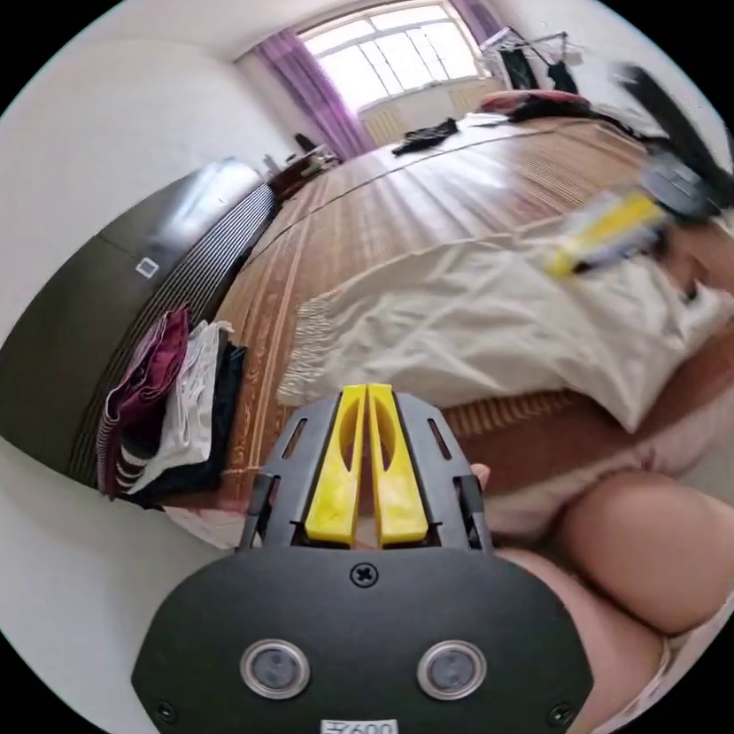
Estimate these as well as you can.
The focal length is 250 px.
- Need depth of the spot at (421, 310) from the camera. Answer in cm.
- 40.6 cm
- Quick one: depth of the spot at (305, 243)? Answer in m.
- 0.893 m
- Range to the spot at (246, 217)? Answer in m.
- 1.523 m
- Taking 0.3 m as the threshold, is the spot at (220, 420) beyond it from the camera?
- yep
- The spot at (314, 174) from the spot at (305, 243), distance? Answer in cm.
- 174.8 cm
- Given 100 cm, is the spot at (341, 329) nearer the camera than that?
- yep
